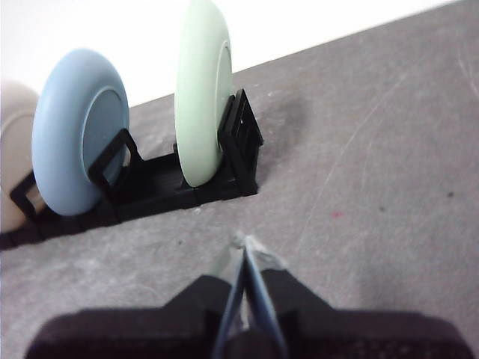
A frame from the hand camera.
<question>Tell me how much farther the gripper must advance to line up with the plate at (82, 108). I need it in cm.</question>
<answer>approx. 23.7 centimeters</answer>
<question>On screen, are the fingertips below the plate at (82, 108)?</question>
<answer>yes</answer>
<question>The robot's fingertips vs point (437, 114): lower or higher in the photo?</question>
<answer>lower</answer>
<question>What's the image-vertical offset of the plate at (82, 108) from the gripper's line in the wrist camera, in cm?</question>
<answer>1.4 centimeters up</answer>
